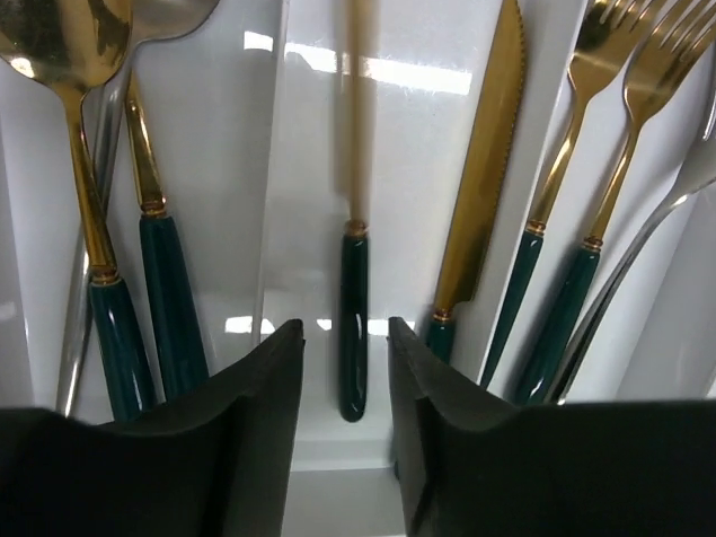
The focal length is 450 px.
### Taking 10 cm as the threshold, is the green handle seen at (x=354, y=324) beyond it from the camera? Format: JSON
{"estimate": true}

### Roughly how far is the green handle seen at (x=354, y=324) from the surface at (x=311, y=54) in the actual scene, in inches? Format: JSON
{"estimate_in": 3.7}

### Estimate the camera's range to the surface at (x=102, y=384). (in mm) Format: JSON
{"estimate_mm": 165}

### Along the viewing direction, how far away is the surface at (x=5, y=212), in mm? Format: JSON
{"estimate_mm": 137}

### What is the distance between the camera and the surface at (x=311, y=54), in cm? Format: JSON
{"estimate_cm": 13.8}

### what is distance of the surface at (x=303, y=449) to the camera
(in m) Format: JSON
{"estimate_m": 0.196}

